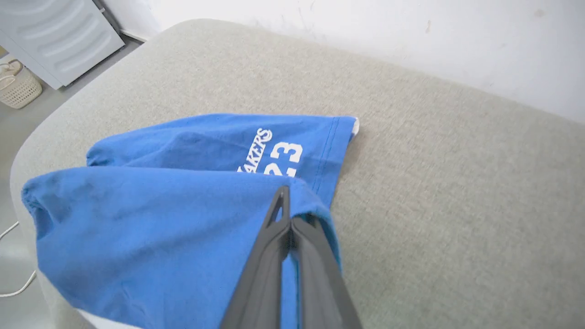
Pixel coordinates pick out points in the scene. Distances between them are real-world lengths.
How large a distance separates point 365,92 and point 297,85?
87 millimetres

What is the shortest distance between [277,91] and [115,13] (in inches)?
66.33

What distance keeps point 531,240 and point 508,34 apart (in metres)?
0.304

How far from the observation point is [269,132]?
22.1cm

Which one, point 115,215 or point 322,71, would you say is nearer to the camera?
point 115,215

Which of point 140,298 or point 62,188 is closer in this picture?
point 140,298

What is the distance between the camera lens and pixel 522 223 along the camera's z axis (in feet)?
0.521

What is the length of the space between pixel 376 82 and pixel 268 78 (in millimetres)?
145

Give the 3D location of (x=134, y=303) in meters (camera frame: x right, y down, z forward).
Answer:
(-0.123, 0.095, 0.170)

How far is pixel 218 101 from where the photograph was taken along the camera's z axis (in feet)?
1.003

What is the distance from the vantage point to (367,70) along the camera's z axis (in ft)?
0.977

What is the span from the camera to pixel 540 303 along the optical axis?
132mm

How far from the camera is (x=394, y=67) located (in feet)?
0.967

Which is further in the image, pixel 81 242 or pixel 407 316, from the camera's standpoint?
pixel 81 242

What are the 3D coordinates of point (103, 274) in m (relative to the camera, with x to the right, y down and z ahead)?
(-0.157, 0.078, 0.181)

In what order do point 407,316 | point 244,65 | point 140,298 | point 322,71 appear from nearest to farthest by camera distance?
point 407,316 → point 140,298 → point 322,71 → point 244,65

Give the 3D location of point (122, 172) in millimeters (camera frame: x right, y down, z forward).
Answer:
(-153, -7, 199)

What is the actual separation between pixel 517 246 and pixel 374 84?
0.213 meters

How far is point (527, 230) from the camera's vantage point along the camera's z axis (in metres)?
0.155

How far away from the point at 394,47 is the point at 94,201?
498 millimetres

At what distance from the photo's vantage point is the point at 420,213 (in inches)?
6.91

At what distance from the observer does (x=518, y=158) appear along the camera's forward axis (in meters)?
0.188

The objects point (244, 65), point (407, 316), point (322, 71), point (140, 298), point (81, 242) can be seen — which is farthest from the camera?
point (244, 65)
